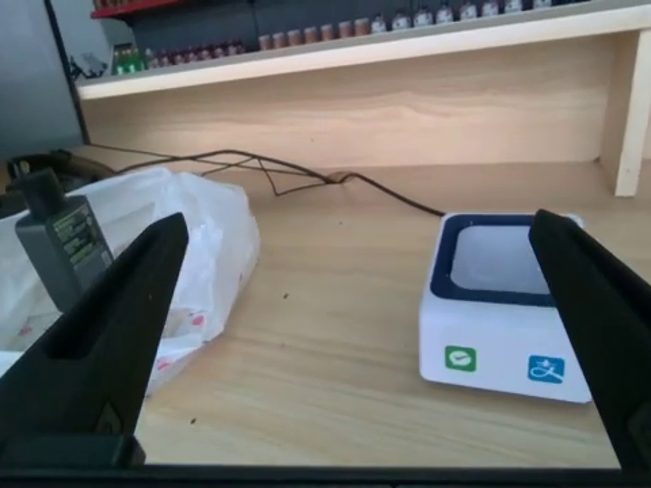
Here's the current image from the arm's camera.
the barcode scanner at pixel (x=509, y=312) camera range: 24.5 cm.
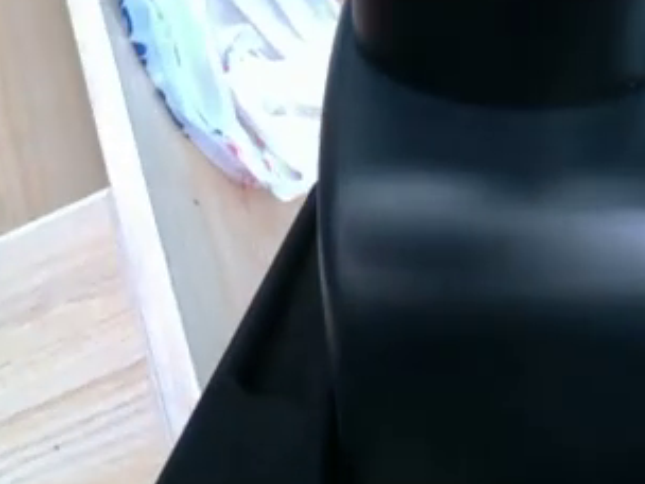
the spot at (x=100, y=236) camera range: 37.1 cm.
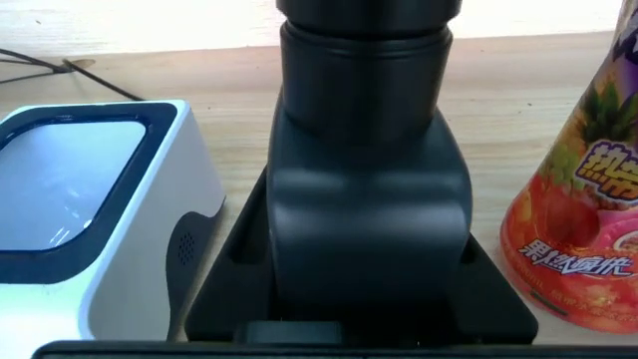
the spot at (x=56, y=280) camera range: 9.6 cm.
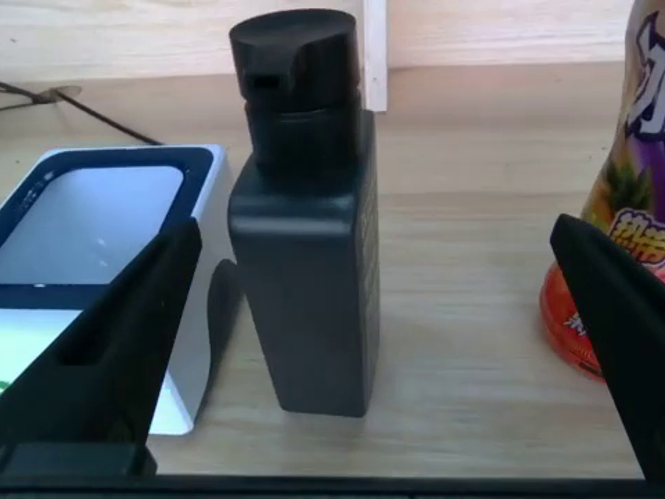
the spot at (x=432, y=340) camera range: 21.0 cm.
